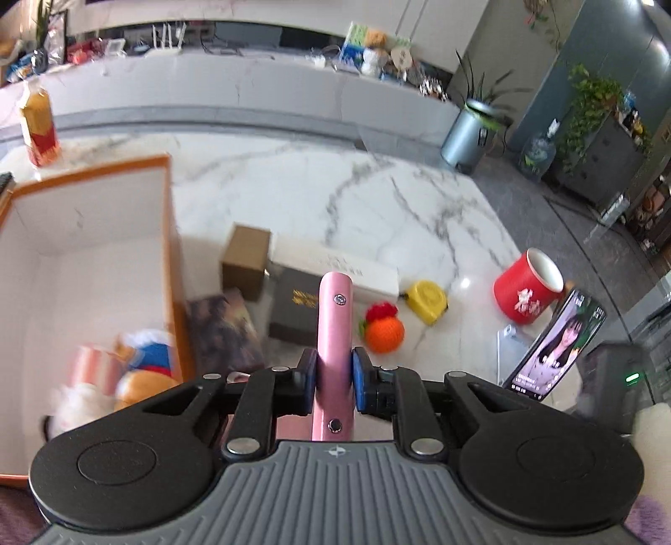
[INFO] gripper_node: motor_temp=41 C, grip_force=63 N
Quick check: how far is the red mug at x=529, y=286 from the picture card at x=222, y=331? In cm, please. -> 38.7 cm
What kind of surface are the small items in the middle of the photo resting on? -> A white marble-look tabletop
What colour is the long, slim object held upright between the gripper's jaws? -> The object held by the gripper is pink.
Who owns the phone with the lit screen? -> The photo can't tell me who owns the phone.
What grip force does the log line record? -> 63 N
Please work out how wide the brown box at x=245, y=262 is. In cm, please. -> 4.5 cm
